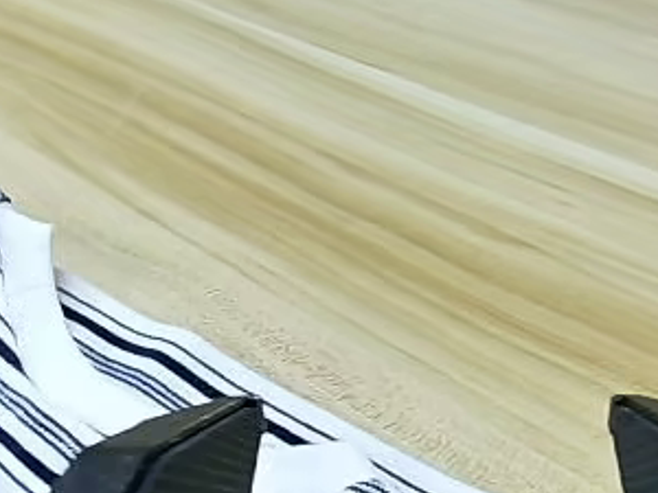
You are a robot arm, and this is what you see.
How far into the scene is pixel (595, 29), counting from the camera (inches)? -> Roughly 15.5 in
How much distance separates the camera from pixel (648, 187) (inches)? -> Roughly 10.3 in
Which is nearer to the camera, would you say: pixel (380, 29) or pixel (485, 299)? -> Pixel (485, 299)
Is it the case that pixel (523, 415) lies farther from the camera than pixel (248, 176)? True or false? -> False
